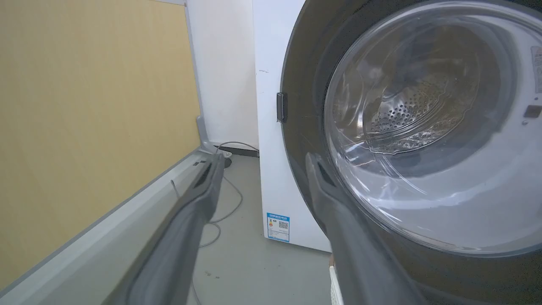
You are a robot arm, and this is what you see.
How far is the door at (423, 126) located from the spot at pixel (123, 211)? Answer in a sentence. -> The distance separating the door at (423, 126) and the spot at pixel (123, 211) is roughly 40.3 inches.
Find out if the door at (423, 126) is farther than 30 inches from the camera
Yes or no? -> No.
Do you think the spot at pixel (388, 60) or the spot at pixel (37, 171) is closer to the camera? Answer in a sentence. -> When the spot at pixel (388, 60) and the spot at pixel (37, 171) are compared by distance to the camera, the closer is the spot at pixel (388, 60).
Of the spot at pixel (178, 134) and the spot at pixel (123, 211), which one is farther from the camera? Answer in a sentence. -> When the spot at pixel (123, 211) and the spot at pixel (178, 134) are compared by camera distance, the farther is the spot at pixel (178, 134).
